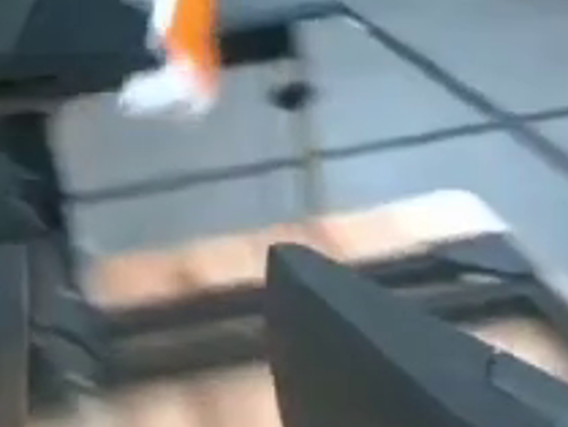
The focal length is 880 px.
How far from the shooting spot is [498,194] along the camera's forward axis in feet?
8.657

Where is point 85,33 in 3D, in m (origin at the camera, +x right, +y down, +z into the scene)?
(-0.045, -0.041, 0.197)

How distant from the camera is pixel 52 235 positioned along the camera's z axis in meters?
0.582

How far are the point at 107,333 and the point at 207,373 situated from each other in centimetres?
7.9

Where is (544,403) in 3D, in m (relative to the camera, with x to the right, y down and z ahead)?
(0.019, 0.014, 0.075)

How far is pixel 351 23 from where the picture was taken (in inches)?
163.31

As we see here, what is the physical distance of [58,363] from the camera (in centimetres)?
58.9

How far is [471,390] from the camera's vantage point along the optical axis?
0.247ft

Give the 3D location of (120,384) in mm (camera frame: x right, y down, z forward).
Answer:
(-114, 118, 611)

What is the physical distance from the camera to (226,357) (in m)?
0.625

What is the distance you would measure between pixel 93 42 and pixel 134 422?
0.423 metres

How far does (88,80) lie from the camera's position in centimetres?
20.3

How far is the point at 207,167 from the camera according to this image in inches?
114.23

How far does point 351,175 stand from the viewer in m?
2.806
